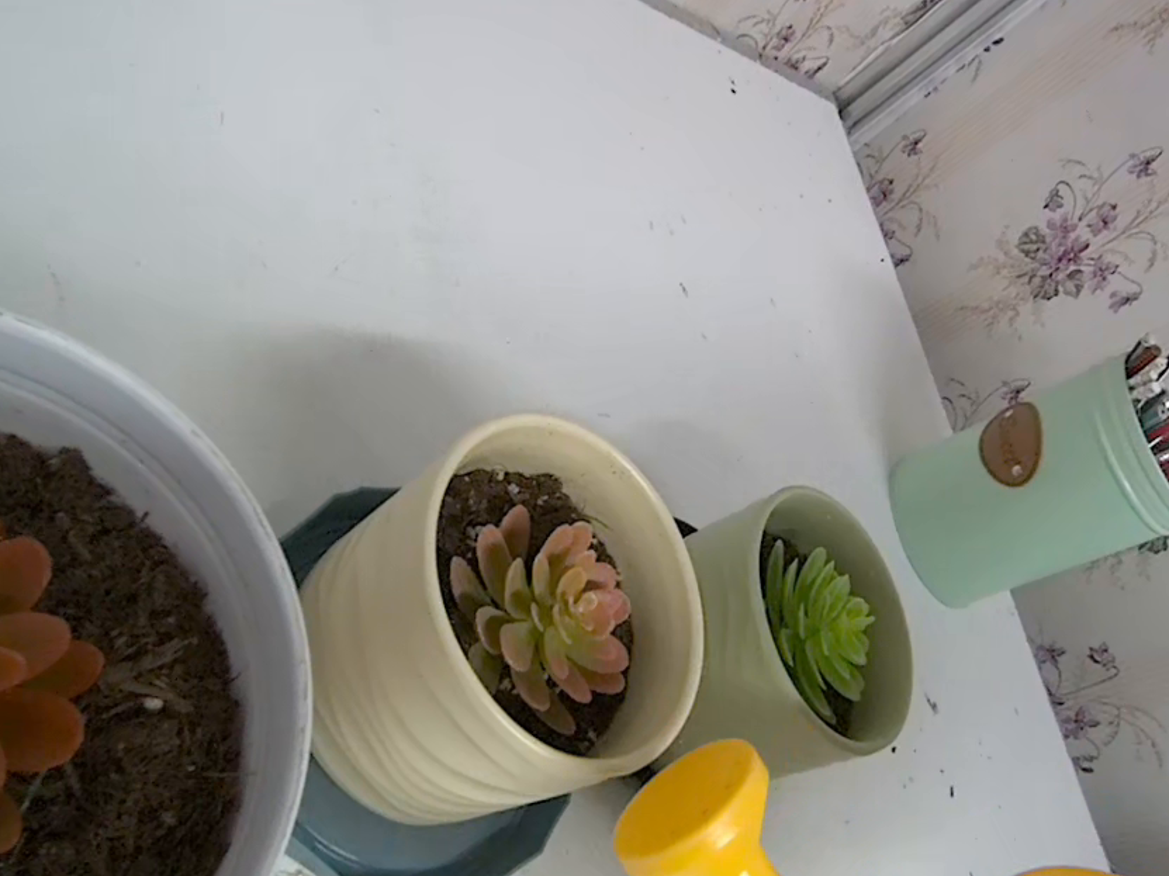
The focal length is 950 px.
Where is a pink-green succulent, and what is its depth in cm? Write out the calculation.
Pixel: (540, 613)
Endpoints: (490, 526), (590, 699)
Apparent span = √((590 - 490)² + (699 - 526)²) = 200 px
Physical span ≈ 5.7 cm
Distance = focal length · physical span / apparent span = 950 · 5.7 / 200 = 27.1 cm
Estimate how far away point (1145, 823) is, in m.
0.749
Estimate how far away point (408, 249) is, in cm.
41.6
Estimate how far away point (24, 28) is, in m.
0.327
